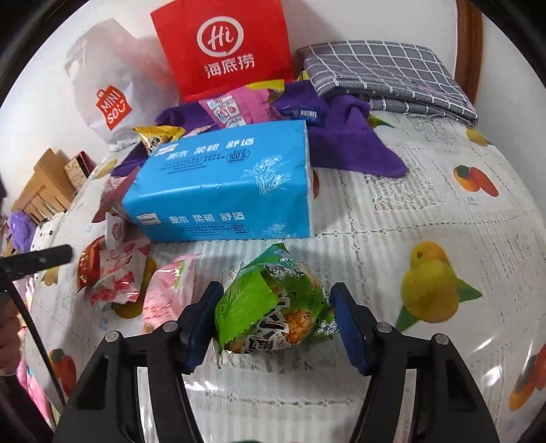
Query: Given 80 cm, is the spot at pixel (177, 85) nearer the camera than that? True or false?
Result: true
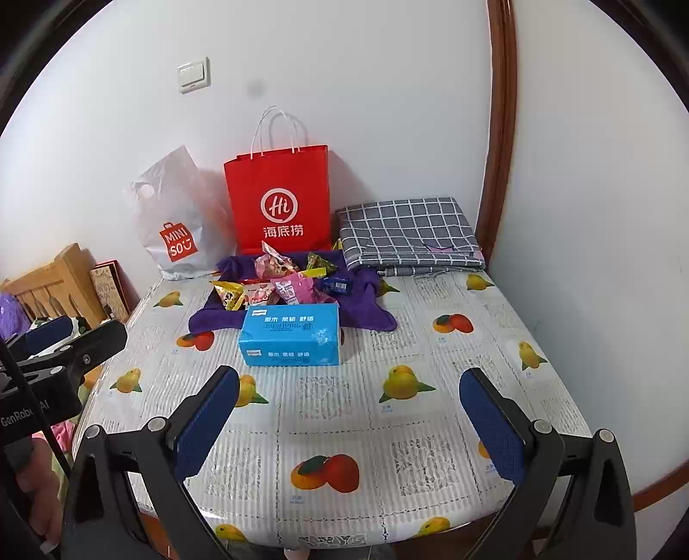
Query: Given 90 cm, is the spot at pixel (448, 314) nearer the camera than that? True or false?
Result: true
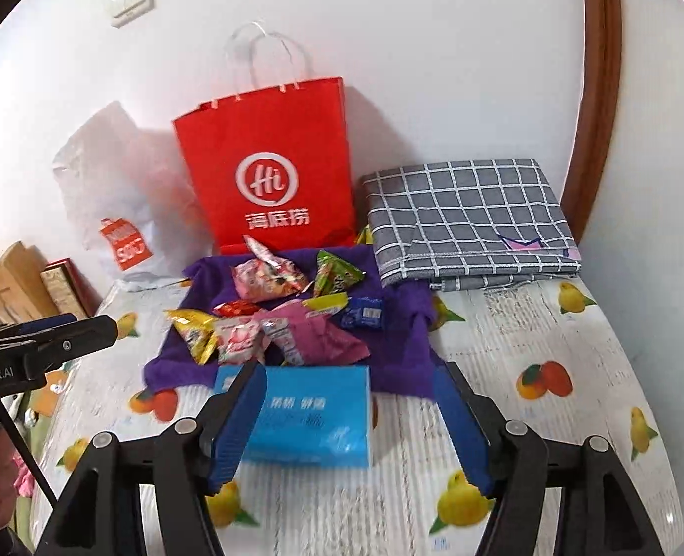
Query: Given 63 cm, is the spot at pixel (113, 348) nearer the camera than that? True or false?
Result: true
